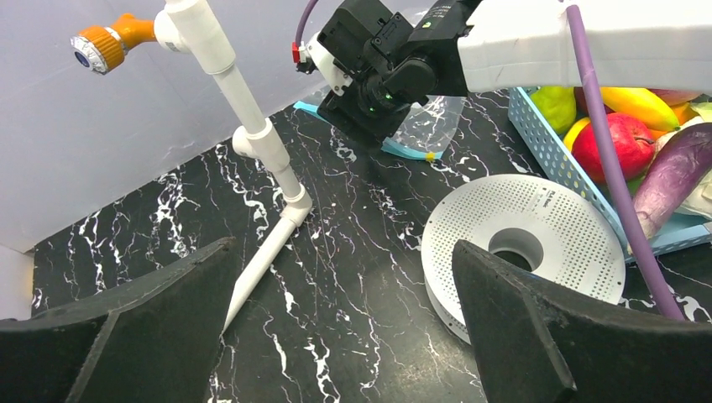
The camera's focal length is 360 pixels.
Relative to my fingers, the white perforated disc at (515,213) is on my right.
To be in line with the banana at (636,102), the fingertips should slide 332 millimetres to the right.
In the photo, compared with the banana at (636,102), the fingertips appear lower.
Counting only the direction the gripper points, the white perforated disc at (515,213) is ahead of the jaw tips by 170 millimetres.
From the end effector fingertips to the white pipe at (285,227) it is 379 millimetres.
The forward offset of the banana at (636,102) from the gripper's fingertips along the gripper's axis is 272 millimetres.
